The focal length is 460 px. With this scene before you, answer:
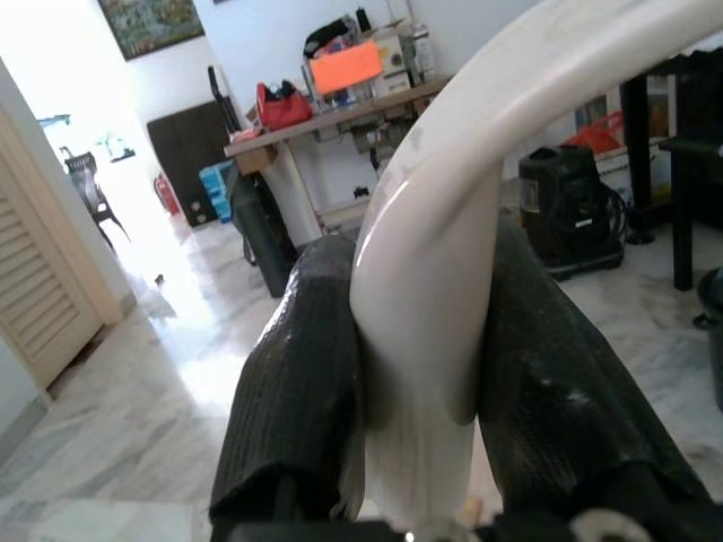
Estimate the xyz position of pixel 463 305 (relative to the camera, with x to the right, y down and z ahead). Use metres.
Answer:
(0.014, 0.006, 0.062)

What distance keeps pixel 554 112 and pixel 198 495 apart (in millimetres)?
1267

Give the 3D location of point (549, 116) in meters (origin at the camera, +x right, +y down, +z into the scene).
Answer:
(0.034, -0.027, 0.082)

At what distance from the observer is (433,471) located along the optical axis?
0.275ft

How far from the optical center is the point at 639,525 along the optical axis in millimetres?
75

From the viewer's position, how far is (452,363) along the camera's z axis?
0.07m

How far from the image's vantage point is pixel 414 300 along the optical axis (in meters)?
0.06

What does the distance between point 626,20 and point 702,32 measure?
0.057ft

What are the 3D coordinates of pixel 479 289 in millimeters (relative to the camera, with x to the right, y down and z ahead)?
(16, 3, 61)

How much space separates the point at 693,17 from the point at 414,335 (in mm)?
64

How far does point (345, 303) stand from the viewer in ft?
0.23

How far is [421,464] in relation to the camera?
8.2 centimetres

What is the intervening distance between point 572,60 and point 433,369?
5.7 cm

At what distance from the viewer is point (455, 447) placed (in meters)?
0.09

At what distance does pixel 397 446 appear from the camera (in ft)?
0.26

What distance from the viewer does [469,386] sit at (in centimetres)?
7.1

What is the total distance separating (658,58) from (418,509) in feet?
0.30
